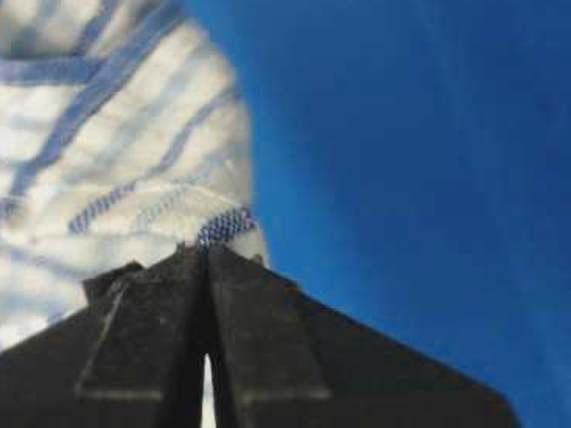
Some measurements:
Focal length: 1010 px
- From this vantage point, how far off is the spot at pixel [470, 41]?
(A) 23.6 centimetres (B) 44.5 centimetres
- B
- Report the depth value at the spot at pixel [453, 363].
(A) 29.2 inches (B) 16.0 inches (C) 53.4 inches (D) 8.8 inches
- B
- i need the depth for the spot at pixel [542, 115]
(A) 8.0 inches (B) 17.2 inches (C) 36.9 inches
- B
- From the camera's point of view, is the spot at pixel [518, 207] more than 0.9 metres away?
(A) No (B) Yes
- A
